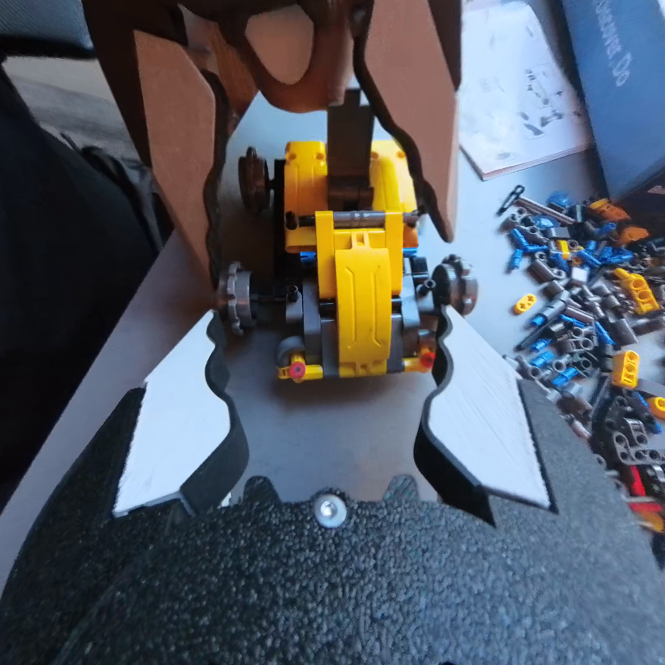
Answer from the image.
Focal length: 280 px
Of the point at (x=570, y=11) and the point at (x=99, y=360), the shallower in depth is the point at (x=99, y=360).
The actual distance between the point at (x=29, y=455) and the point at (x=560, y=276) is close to 15.6 inches.
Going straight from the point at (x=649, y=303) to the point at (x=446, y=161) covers 6.6 inches.
